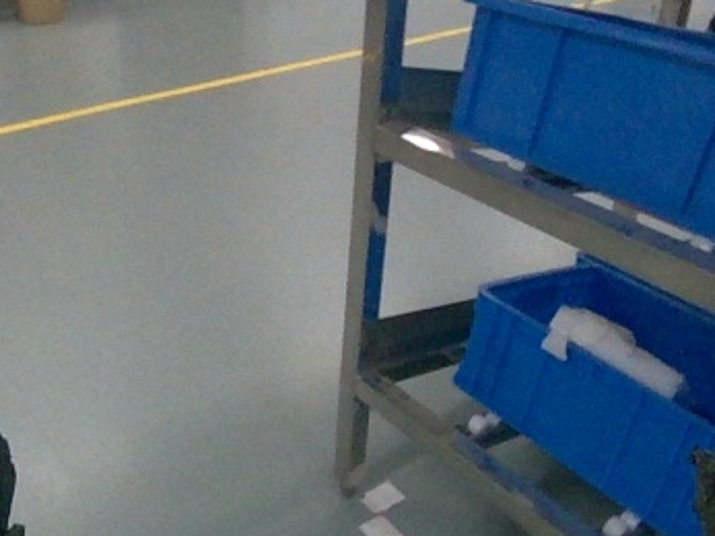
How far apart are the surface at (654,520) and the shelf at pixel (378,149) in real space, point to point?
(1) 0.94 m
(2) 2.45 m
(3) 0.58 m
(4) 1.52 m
(3)
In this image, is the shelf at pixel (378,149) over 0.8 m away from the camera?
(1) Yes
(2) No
(1)
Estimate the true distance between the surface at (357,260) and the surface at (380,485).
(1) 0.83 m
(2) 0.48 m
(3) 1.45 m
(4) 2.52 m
(2)
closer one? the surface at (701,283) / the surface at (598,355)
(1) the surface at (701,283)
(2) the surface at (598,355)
(1)
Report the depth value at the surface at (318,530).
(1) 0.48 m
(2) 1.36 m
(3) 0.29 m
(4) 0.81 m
(2)
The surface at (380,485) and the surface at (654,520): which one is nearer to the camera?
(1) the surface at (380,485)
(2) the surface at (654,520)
(2)
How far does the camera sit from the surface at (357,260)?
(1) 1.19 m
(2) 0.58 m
(1)
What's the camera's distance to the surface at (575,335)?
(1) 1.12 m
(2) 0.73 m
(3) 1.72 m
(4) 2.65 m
(1)
